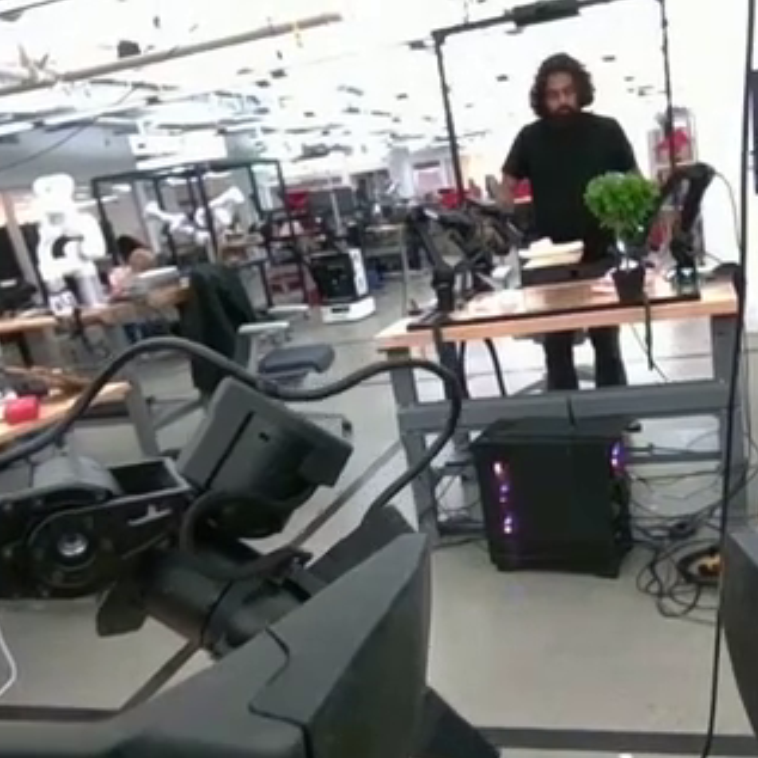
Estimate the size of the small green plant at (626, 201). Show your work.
Real size ≈ 20.0 cm
Edges: (603, 225), (648, 179)
Apparent size = √((648 - 603)² + (225 - 179)²) = 64 px
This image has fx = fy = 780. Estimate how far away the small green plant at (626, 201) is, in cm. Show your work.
Depth = focal length · real size / apparent size = 780 · 20.0 / 64 = 243.8 cm
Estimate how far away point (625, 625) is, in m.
2.301
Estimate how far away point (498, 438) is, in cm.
256.9
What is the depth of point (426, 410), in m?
2.860
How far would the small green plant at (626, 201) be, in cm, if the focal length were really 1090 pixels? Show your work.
Depth = focal length · real size / apparent size = 1090 · 20.0 / 64 = 340.6 cm
